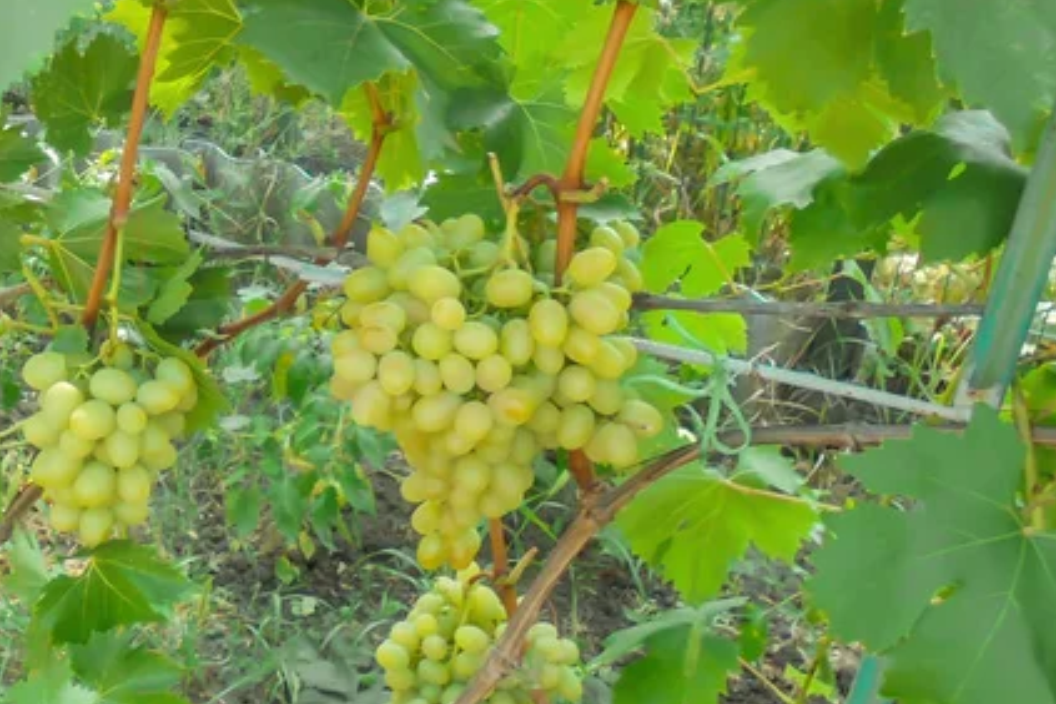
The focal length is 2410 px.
**Question:** Can you estimate how wide the grape bunch located at (x=488, y=368) actually is in metres? Number only.
**Answer:** 0.17

**Question:** So how far away from us is the grape bunch located at (x=488, y=368) in this picture in metres? Number only.
**Answer:** 1.18

**Question:** depth of the vine branch located at (x=338, y=235)
Answer in metres. Number only.
**Answer:** 1.37

